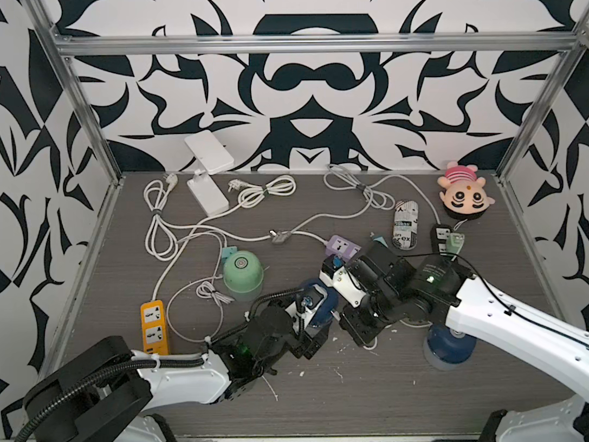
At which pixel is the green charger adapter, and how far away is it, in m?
(453, 242), 0.981 m
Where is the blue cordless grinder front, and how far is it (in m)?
(446, 348), 0.802 m
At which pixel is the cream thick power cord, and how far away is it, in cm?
(279, 236), 104.9 cm
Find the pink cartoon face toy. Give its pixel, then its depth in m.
(463, 194), 1.065 m
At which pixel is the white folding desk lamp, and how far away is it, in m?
(212, 158), 0.910 m
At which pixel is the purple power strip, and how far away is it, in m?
(334, 241), 1.044 m
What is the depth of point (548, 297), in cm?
104.0
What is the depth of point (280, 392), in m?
0.840
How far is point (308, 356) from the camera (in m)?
0.787
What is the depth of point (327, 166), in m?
1.237
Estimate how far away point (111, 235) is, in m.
1.097
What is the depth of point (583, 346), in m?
0.444
